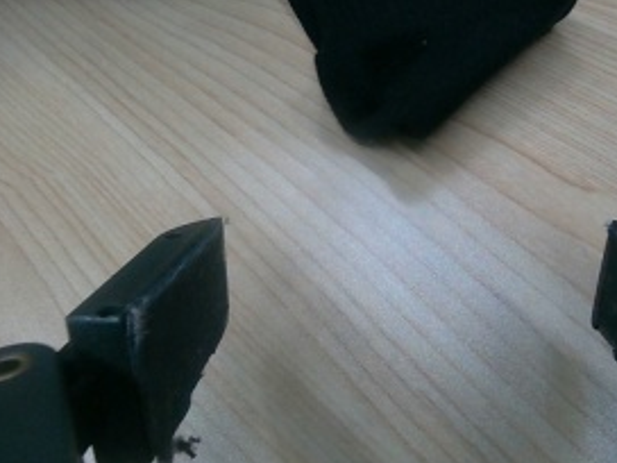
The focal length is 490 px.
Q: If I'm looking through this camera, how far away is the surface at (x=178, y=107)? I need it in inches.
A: 6.6 in
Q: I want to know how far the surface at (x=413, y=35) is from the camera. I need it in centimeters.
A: 14.3 cm
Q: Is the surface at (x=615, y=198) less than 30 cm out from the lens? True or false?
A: true
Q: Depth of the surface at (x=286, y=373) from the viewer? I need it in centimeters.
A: 11.4 cm
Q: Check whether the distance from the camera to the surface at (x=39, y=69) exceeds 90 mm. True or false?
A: true
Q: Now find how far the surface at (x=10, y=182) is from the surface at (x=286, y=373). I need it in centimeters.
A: 10.6 cm
